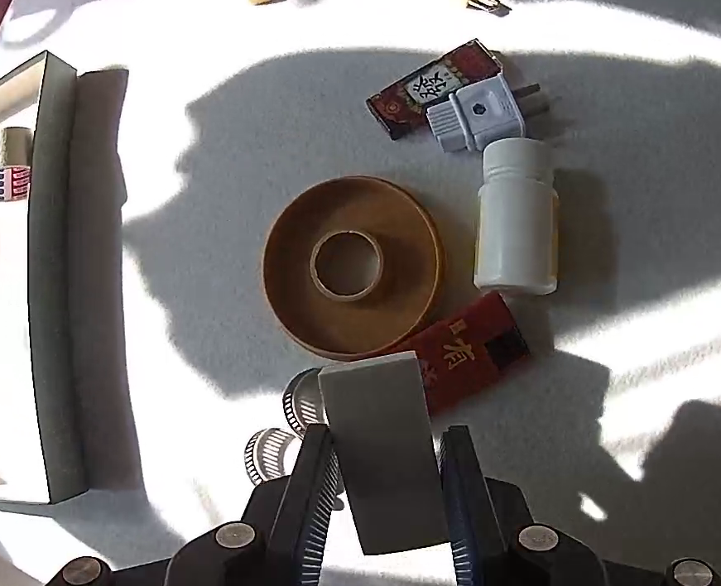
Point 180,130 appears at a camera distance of 0.274 m.
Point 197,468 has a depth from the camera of 0.248 m.
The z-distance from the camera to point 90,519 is 0.261 m.
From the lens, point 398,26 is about 0.252 m away.
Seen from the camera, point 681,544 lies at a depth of 0.191 m.
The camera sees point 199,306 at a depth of 0.257 m.
